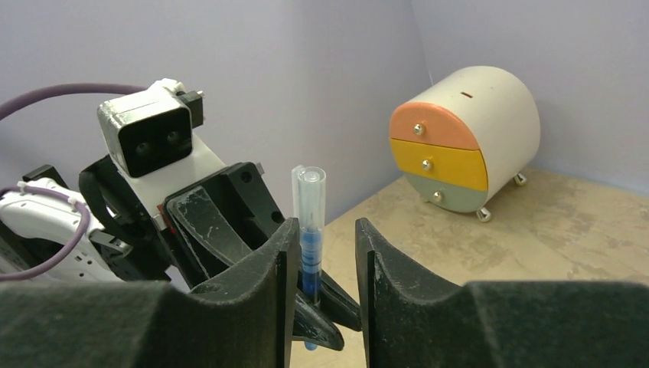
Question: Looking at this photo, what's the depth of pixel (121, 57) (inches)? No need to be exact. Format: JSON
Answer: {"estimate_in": 24}

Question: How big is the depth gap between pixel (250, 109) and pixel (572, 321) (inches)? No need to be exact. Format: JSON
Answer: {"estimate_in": 28}

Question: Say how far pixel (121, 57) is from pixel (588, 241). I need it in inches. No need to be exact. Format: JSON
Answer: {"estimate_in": 34}

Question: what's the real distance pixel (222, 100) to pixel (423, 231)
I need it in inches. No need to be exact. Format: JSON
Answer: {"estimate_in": 20}

